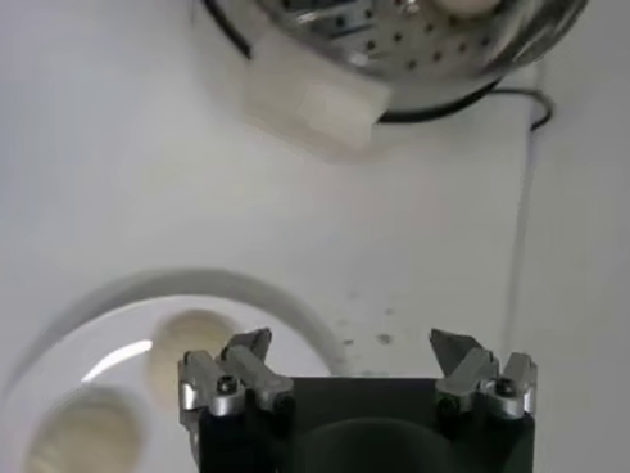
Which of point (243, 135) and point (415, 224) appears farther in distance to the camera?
point (415, 224)

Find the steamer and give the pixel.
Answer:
[468,44]

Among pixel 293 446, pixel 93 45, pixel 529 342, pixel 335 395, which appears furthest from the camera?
pixel 529 342

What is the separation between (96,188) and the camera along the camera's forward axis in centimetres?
40.8

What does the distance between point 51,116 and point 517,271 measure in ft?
1.70

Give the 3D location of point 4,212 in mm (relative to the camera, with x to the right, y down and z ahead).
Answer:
(-277, -21, 389)

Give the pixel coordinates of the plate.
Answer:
[268, 329]

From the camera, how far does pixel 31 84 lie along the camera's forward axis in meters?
0.40

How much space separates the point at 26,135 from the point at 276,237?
24.7 centimetres

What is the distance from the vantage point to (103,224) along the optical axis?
1.331 feet

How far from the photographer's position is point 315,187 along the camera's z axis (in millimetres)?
452

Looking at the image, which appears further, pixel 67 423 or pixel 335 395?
pixel 67 423

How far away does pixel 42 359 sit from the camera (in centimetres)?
36.2

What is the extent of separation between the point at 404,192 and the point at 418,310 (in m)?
0.13

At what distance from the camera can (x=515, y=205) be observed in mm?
504

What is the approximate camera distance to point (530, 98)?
0.52 m

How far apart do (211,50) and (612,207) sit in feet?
1.40

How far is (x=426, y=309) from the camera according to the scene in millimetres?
470

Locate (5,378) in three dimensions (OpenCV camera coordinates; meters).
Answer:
(-0.269, 0.124, 0.378)
